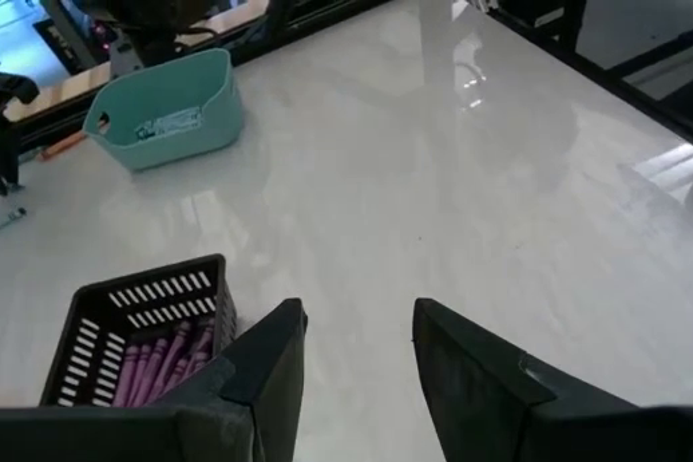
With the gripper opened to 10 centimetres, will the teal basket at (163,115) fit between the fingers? No.
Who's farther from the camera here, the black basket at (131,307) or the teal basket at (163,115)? The teal basket.
